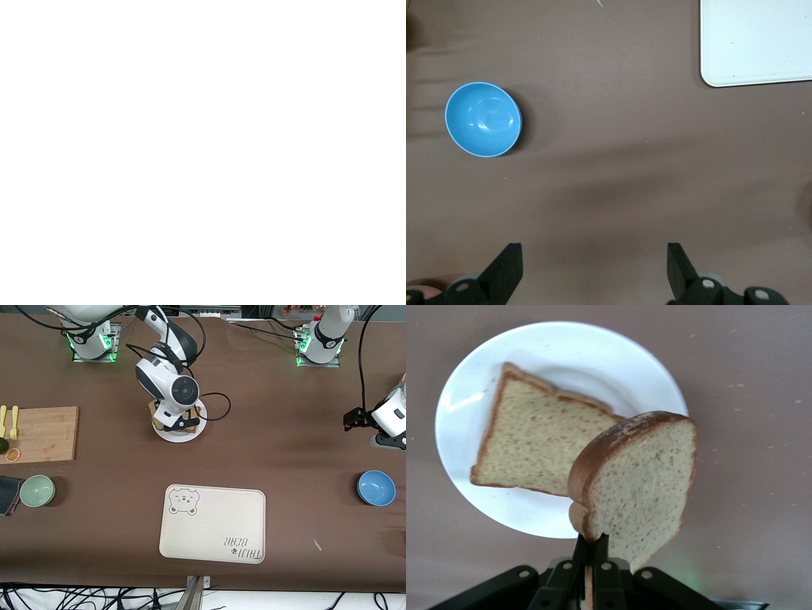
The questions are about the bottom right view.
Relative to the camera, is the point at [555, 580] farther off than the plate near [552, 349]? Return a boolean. False
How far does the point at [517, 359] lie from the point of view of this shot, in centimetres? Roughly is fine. ~18 centimetres
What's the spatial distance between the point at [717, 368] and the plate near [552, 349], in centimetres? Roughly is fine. ~15 centimetres
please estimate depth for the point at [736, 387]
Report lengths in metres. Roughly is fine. ~0.24 metres
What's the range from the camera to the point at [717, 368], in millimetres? ~232 millimetres
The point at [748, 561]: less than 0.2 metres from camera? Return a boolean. False
